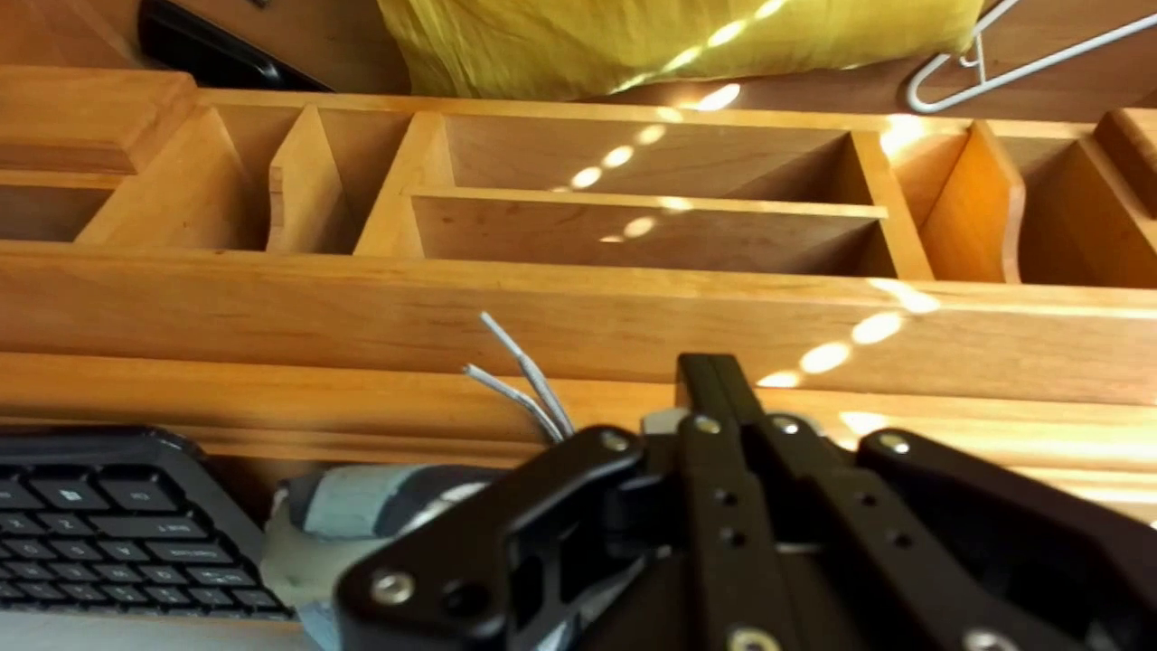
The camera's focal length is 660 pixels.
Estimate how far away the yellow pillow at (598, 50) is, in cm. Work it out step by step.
Real size ≈ 39.5 cm
Edge pixels: (401, 50), (963, 50)
Size in pixels = 963 - 401 = 562 px
Depth = focal length × real size / size in pixels = 660 × 39.5 / 562 = 46.4 cm
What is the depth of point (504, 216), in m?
0.373
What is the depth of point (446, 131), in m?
0.427
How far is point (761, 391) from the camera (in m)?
0.248
